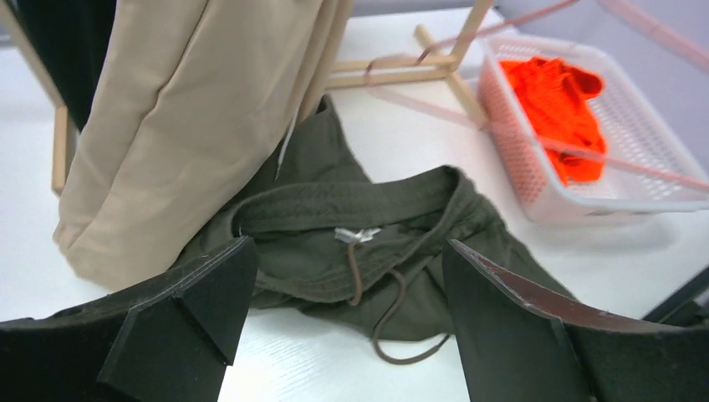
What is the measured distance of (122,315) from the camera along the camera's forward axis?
2.73 inches

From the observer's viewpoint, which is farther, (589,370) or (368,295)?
(368,295)

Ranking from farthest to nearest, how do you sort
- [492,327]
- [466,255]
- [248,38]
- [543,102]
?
1. [543,102]
2. [248,38]
3. [466,255]
4. [492,327]

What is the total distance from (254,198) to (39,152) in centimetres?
30.8

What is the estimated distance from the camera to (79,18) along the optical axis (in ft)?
0.70

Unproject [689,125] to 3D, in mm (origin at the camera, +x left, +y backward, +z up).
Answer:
(-607, -661, 147)

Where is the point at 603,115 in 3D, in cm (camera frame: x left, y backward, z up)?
(-43.8, -64.5, 16.2)

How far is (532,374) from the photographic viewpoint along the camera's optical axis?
0.07 metres

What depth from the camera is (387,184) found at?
45.3 centimetres

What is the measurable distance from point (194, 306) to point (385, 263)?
0.903ft

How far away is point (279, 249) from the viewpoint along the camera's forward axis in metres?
0.39

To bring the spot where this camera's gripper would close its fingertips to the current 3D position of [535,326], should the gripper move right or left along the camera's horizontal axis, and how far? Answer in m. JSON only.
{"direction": "right", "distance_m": 0.038}

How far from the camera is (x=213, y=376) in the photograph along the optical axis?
4.22 inches

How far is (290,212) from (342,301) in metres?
0.10

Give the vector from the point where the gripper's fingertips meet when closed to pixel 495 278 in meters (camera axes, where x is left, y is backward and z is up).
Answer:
(-0.041, 0.053, -0.003)

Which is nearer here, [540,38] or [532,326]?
[532,326]

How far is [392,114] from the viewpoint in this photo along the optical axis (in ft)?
1.94

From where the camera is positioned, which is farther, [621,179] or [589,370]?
[621,179]

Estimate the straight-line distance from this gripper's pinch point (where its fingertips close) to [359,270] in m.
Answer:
0.21

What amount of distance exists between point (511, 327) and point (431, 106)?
587 millimetres

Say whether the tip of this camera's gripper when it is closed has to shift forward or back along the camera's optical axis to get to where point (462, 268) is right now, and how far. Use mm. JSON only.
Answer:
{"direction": "back", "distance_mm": 31}

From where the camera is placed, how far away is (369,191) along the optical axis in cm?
42.8

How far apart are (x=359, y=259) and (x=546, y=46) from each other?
527 mm

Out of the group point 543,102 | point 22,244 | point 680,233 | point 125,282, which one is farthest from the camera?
point 680,233

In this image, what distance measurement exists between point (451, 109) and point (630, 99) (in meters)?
0.30

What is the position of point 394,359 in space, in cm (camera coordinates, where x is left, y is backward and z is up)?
(-3.6, -37.8, -16.1)

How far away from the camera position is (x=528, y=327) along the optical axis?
7.1cm
